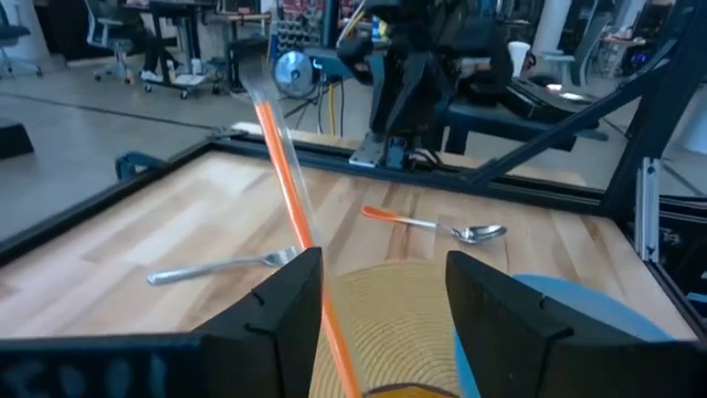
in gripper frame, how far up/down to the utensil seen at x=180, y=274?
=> The up/down move of the end effector in its own frame that lines it up with the utensil seen at x=180, y=274 is 15.2 centimetres down.
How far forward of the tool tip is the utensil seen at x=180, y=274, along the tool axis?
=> I'd say 24.2 centimetres.
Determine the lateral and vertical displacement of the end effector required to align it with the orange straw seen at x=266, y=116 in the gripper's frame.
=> It's 4.9 centimetres left and 3.7 centimetres up in the gripper's frame.
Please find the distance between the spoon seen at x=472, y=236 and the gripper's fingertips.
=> I'd put it at 39.9 centimetres.
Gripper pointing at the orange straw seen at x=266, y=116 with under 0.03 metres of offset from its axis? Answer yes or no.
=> no
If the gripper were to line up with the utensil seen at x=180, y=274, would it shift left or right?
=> My answer: left.
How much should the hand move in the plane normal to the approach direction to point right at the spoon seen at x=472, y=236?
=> The alignment correction needed for the spoon seen at x=472, y=236 in the gripper's frame is 14.4 centimetres right and 15.1 centimetres down.
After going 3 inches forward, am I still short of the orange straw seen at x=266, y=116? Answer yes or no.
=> no
